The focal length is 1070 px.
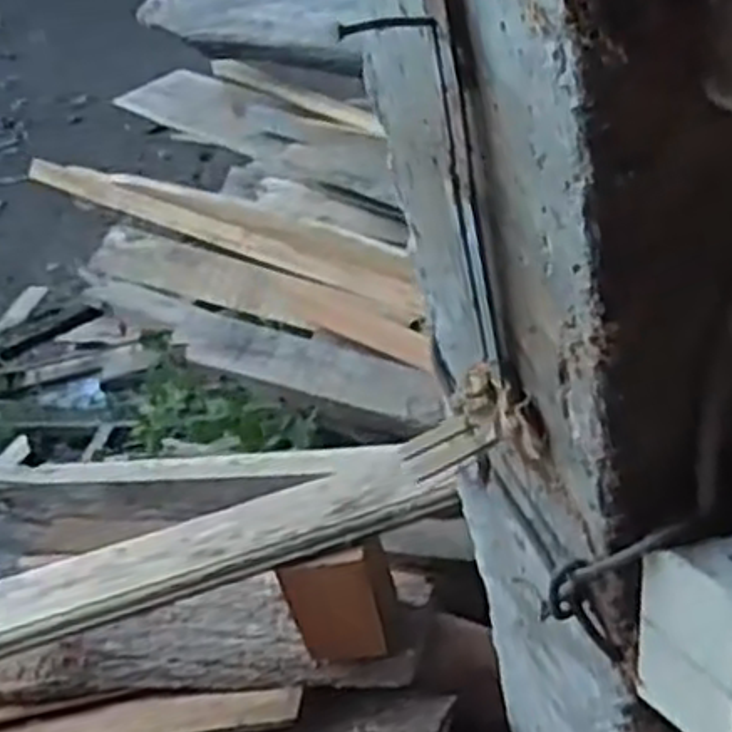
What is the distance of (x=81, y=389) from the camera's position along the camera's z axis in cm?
195.3

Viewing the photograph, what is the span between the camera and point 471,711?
0.910m

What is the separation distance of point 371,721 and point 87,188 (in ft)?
2.986

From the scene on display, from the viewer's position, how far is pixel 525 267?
1.431 ft

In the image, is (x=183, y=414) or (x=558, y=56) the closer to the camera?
(x=558, y=56)

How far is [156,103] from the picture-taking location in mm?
1626

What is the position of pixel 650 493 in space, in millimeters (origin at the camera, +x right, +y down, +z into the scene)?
(128, 57, 474)

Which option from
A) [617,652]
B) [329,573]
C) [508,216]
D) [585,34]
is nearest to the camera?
[585,34]

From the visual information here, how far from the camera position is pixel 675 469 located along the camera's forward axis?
472 mm

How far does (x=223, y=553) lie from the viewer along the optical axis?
842 mm

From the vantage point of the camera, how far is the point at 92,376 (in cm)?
200.5

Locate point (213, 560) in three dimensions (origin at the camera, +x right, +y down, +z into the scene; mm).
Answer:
(-115, 148, 842)

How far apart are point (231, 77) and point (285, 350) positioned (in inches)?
27.19

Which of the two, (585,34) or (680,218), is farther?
(680,218)

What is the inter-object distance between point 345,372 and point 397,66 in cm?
66.2

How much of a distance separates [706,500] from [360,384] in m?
0.635

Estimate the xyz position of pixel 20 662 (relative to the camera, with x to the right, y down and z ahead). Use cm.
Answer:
(-30.3, 26.1, 99.2)

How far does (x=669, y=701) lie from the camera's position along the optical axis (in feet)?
1.771

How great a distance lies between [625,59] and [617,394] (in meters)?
0.146

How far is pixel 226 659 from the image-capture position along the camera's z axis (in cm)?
94.4

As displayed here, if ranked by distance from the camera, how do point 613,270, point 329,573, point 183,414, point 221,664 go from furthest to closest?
point 183,414 > point 221,664 > point 329,573 > point 613,270

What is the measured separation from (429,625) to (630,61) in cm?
69.3

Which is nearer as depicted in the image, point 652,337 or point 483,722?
point 652,337
